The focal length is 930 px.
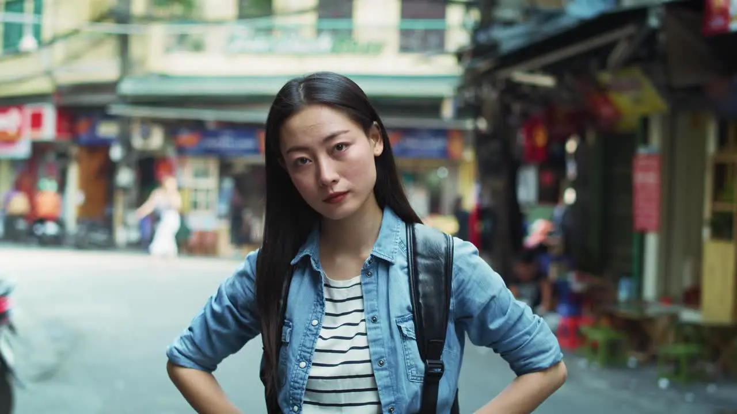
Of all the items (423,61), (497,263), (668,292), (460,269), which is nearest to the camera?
(460,269)

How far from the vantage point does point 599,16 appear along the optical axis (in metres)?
7.67

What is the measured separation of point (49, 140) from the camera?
18938 millimetres

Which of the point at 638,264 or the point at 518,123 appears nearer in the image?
the point at 638,264

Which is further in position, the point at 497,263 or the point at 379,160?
the point at 497,263

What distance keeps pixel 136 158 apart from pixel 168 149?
0.86m

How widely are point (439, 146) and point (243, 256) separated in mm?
5016

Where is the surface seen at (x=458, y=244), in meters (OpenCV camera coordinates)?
(0.19, 0.08, 1.96)

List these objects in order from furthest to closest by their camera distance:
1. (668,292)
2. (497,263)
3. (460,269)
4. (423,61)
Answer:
(423,61), (497,263), (668,292), (460,269)

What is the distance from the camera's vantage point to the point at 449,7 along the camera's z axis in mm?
21109

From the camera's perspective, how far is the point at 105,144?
2164 centimetres

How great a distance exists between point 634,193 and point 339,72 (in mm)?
11873

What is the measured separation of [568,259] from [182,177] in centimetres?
1142

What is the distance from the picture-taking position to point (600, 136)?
41.0 ft

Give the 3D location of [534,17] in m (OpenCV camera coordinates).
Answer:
(1.96, -2.24, 10.99)

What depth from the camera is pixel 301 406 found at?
1905mm

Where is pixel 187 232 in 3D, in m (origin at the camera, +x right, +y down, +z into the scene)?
(-3.71, 0.51, 19.06)

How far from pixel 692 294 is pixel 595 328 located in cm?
159

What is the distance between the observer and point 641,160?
9.63 meters

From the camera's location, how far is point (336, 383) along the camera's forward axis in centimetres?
189

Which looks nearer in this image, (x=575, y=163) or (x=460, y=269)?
(x=460, y=269)

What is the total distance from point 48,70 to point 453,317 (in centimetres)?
1651

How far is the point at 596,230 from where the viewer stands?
12656 mm
